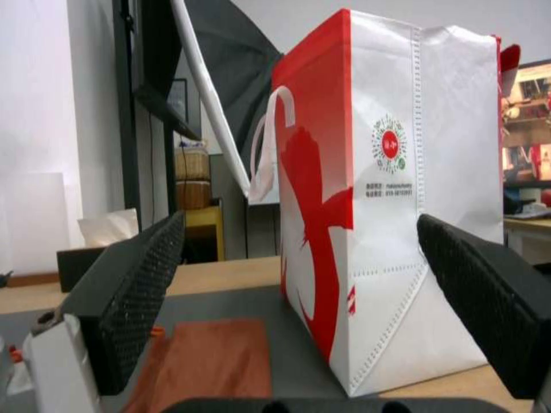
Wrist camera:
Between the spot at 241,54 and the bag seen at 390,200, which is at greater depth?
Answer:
the spot at 241,54
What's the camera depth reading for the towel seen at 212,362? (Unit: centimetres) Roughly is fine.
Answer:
32 centimetres
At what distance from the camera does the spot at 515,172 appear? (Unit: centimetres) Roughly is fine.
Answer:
107 centimetres
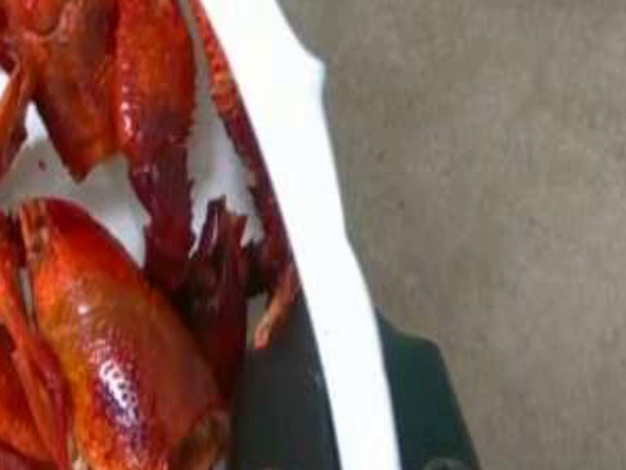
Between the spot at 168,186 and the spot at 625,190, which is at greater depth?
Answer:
the spot at 625,190
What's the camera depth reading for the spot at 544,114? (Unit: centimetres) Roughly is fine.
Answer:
72 centimetres
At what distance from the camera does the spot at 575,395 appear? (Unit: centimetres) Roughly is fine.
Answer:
72 centimetres
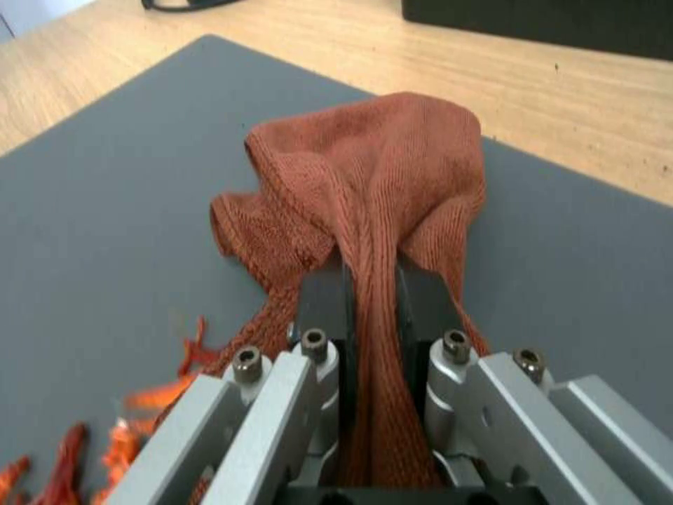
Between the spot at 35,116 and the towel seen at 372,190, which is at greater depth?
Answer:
the spot at 35,116
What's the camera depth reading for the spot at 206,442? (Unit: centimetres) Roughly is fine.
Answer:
7 centimetres
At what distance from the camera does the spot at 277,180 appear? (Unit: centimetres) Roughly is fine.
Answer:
15 centimetres
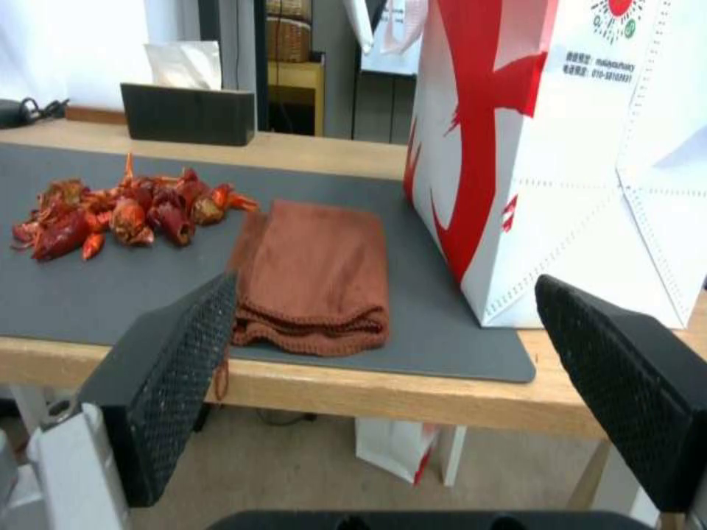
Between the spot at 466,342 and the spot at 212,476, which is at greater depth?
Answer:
the spot at 212,476
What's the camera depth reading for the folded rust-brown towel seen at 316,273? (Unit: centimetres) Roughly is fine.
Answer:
30 centimetres
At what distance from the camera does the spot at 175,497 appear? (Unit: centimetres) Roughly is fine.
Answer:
102 centimetres
